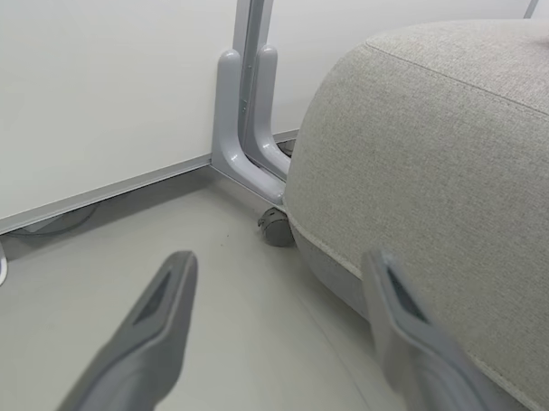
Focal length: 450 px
Determine whether the surface at (325, 27) or the surface at (207, 406) is closer to the camera. Answer in a sentence. Answer: The surface at (207, 406) sits closer.
Determine whether the surface at (292, 391) or the surface at (163, 91) is closer to the camera. Answer in a sentence. Answer: The surface at (292, 391) sits closer.
Determine whether the surface at (257, 278) or the surface at (103, 384) is closer to the camera. Answer in a sentence. Answer: The surface at (103, 384) sits closer.
From where this photo was taken, how far away is the surface at (175, 112)? Answer in a sentence. Answer: The depth is 63.4 centimetres.
Please determine how far apart the surface at (292, 391) and the surface at (103, 384) are. Tell me briefly. Answer: Estimated: 44.8 centimetres.
What's the length of the vector from the surface at (175, 112) to the surface at (207, 406)? Tell me briefly. Answer: Just about 39.4 centimetres.
